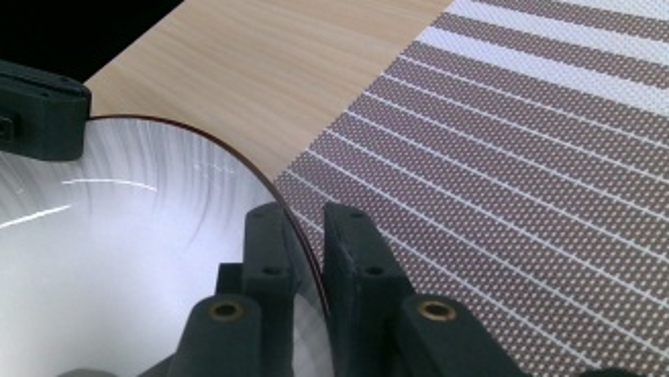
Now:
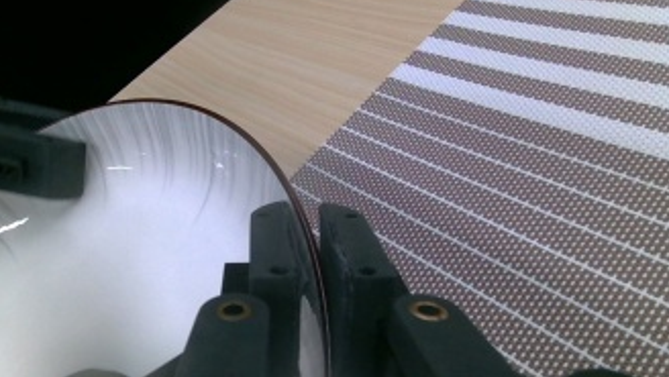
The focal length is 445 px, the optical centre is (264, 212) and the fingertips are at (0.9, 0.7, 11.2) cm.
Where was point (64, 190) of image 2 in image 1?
[61, 153]
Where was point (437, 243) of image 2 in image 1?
[442, 240]
